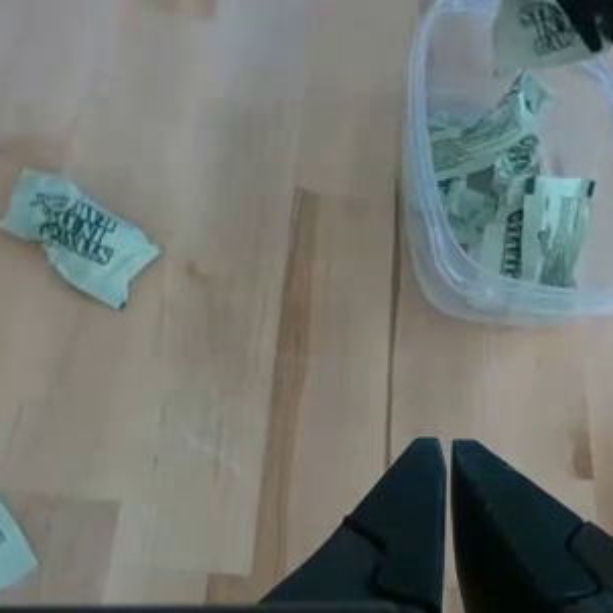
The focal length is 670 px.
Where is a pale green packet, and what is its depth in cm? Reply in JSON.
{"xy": [102, 250], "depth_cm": 23.0}
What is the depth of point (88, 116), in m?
0.257
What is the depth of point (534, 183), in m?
0.258
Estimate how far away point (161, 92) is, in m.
0.272
